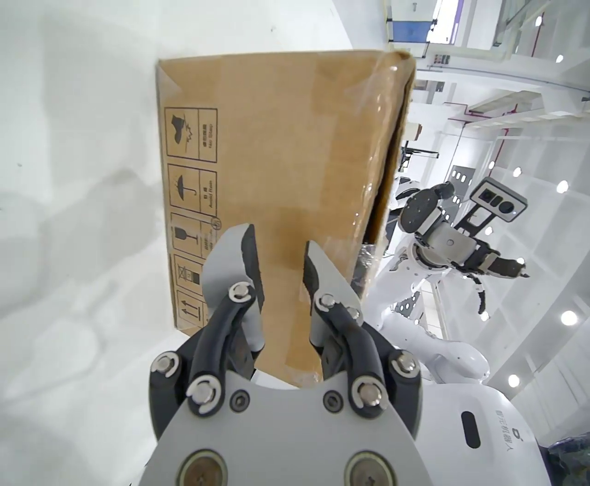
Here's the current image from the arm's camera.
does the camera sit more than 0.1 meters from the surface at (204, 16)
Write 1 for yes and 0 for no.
1
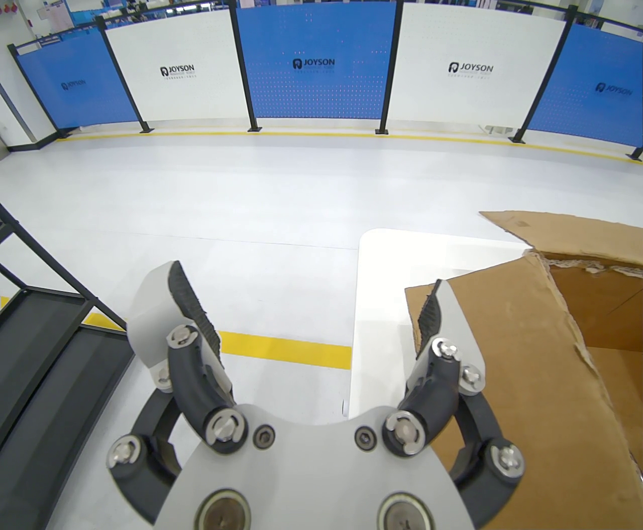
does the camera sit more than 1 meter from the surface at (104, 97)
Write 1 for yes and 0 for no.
1
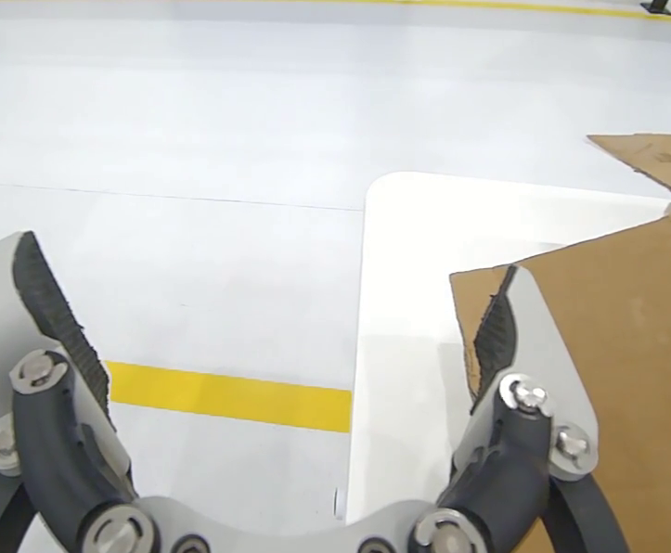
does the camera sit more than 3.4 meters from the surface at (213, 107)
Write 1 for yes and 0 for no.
0
